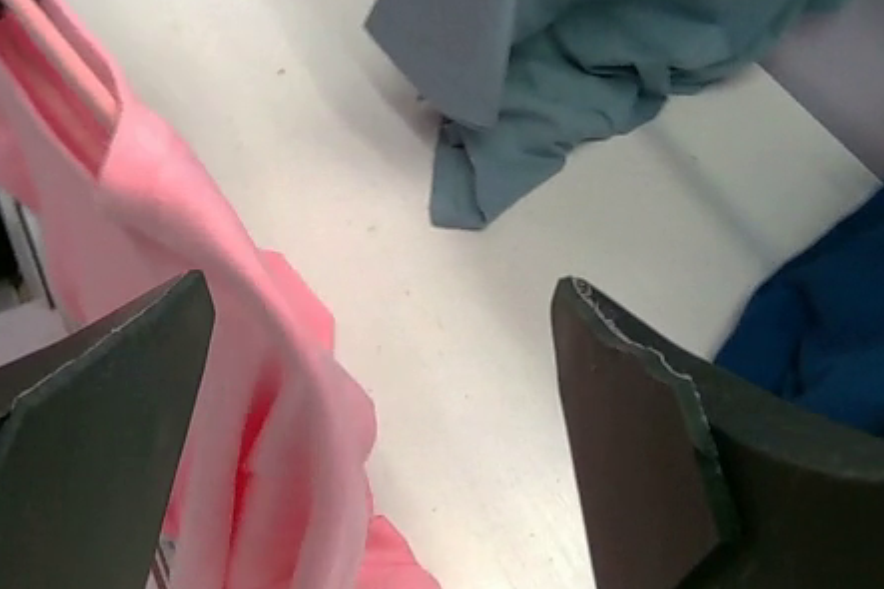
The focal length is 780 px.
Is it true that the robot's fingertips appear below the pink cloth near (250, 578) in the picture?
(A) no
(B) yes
A
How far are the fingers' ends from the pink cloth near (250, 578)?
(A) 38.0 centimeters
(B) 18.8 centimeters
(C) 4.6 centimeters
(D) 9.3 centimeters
B
